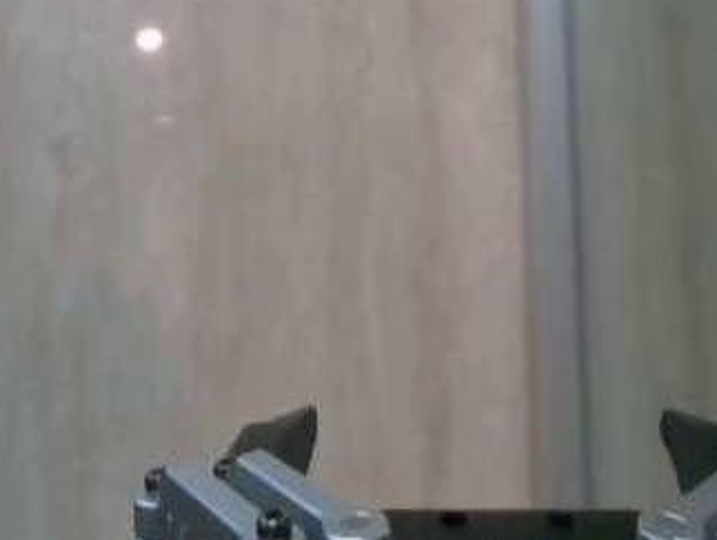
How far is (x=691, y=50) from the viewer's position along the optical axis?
0.537 m

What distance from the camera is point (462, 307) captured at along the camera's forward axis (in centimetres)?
58.6

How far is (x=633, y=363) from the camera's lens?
538 mm

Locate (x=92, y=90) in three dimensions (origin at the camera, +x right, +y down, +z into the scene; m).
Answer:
(-0.182, -0.095, 0.531)

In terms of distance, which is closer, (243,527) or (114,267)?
(243,527)

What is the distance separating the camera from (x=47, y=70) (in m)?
0.525

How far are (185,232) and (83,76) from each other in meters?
0.106

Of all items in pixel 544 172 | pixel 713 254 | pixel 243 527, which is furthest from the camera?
pixel 544 172

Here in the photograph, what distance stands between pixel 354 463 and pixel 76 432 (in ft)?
0.627

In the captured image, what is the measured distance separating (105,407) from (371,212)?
0.698 feet

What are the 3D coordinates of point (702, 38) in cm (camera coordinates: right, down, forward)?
(27.2, -13.5, 53.4)

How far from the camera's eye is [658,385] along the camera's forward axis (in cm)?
52.4

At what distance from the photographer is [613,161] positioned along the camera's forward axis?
0.555 m

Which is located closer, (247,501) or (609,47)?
(247,501)

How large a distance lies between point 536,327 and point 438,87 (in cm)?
16.7

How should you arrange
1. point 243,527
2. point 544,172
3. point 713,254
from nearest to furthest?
point 243,527 → point 713,254 → point 544,172

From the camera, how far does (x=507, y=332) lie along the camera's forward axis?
0.594 metres

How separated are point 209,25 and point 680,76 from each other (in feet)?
1.184

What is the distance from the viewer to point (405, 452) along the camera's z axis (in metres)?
0.573

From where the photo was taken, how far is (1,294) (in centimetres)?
51.6

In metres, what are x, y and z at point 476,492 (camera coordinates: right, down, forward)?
(0.098, 0.132, 0.586)

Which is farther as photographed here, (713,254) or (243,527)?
(713,254)

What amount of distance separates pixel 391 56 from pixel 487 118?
0.089 metres
